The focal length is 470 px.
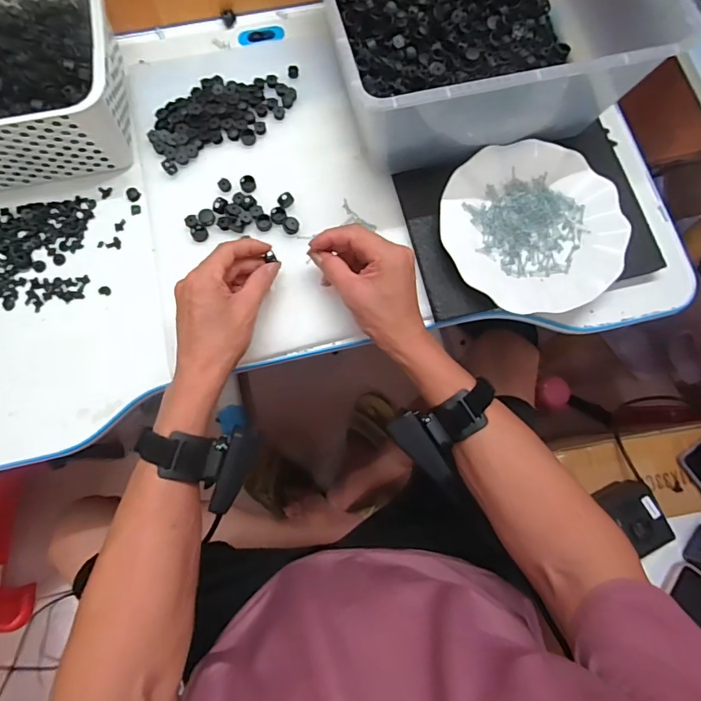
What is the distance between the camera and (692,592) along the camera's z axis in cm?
63.5

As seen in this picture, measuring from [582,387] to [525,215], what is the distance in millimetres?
751

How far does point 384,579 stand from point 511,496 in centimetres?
14.4

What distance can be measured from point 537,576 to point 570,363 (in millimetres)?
804

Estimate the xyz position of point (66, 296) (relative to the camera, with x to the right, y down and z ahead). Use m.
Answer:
(-0.294, -0.058, 0.486)

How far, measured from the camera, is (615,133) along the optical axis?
0.538 meters

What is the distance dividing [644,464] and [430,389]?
41.7 cm

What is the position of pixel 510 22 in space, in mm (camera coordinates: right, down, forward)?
(187, -383, 524)

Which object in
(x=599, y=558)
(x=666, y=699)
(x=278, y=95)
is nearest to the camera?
(x=666, y=699)

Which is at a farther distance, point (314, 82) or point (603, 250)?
point (314, 82)

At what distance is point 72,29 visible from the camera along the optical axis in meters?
0.476

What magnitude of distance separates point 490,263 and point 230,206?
277 millimetres

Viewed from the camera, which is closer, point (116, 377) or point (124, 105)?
point (116, 377)

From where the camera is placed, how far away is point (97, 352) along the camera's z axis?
478mm

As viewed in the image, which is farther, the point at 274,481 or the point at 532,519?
the point at 274,481

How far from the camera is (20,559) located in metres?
0.966

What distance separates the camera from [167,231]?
1.634ft

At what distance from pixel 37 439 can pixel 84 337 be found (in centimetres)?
10.5

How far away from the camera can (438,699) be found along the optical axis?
28.8 centimetres

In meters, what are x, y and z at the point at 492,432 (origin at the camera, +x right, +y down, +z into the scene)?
(0.122, 0.068, 0.410)

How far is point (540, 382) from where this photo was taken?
0.873 metres

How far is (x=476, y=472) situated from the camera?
1.369ft

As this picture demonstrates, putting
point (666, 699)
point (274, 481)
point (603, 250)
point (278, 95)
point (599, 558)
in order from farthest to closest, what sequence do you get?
1. point (274, 481)
2. point (278, 95)
3. point (603, 250)
4. point (599, 558)
5. point (666, 699)
